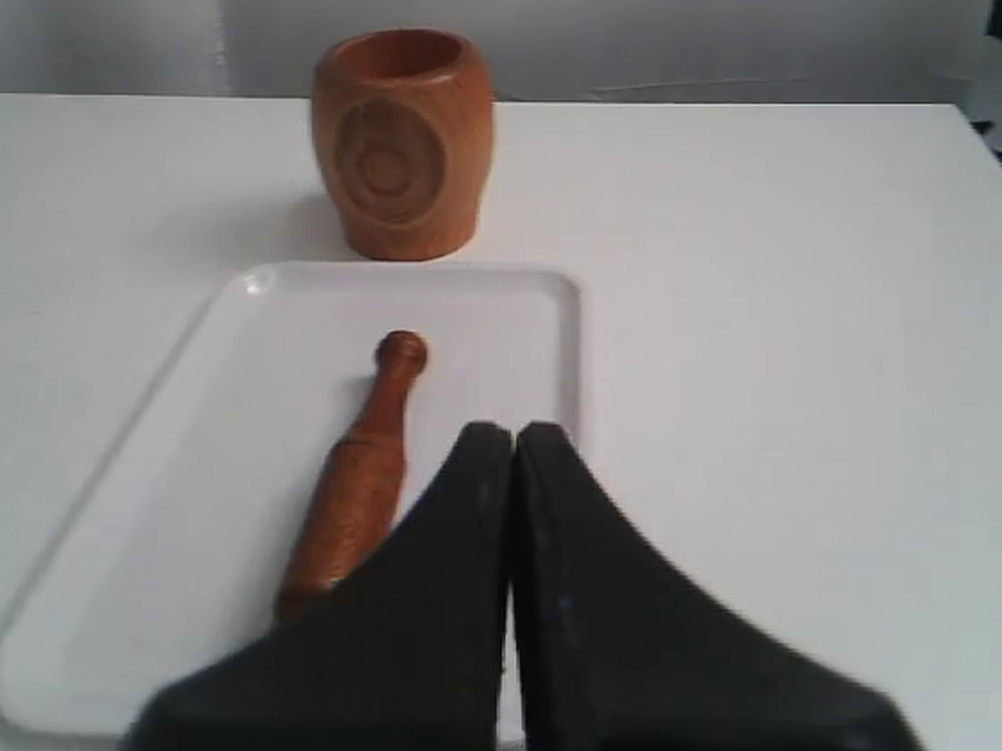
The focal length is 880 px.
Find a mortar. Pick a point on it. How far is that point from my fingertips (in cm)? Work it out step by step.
Where the fingertips would meet: pixel (511, 532), depth ≈ 12.0 cm
Mortar: pixel (404, 140), depth ≈ 48.1 cm
Forward = object depth - fingertip depth = 48.1 - 12.0 = 36.1 cm
Right of the fingertips ≈ -5.4 cm
Down from the fingertips ≈ -11.2 cm
Straight-line distance = sqrt(forward^2 + right^2 + down^2) = sqrt(36.1^2 + (-5.4)^2 + (-11.2)^2) = 38.2 cm
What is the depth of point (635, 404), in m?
0.425
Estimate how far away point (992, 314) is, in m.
0.484
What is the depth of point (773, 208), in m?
0.590
